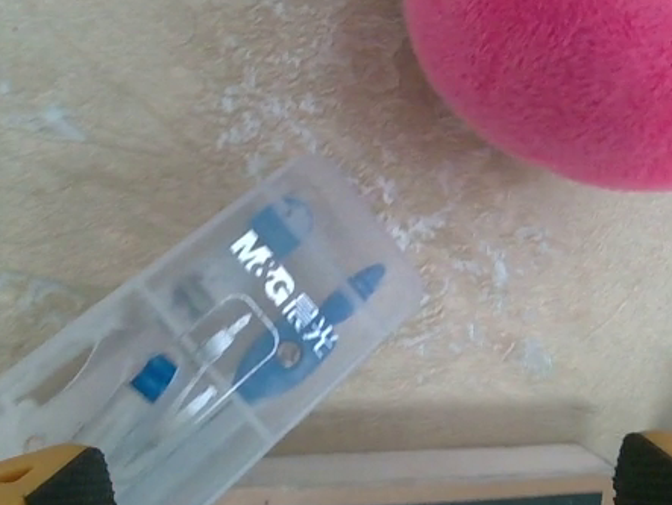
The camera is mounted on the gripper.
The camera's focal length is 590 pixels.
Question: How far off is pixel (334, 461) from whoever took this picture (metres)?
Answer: Approx. 0.141m

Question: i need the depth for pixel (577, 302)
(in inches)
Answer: Approx. 6.3in

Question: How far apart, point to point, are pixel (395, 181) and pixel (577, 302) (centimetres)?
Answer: Approx. 6.3cm

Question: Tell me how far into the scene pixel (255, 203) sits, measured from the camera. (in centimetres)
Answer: Approx. 13.3cm

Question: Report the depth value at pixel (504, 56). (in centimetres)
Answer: Approx. 9.9cm

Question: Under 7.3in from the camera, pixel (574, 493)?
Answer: Yes

